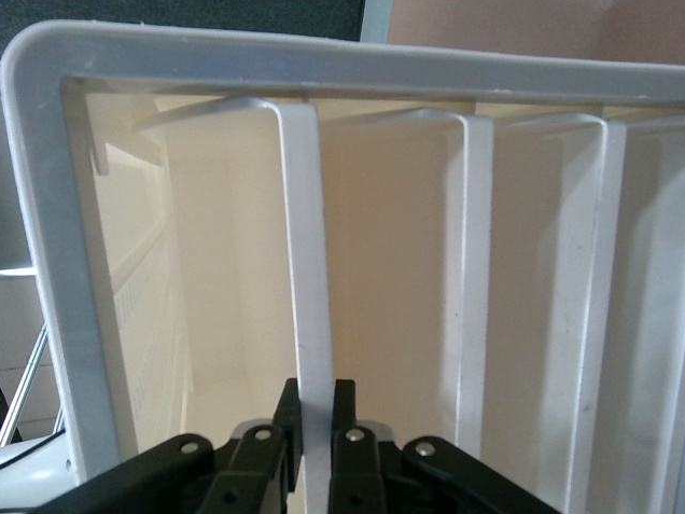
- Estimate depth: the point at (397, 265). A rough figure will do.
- 0.18 m
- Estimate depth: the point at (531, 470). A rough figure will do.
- 0.22 m
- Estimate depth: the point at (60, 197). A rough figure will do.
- 0.11 m
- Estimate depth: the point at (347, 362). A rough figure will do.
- 0.21 m
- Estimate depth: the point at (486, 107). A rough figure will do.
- 0.16 m
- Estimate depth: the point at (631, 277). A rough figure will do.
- 0.22 m
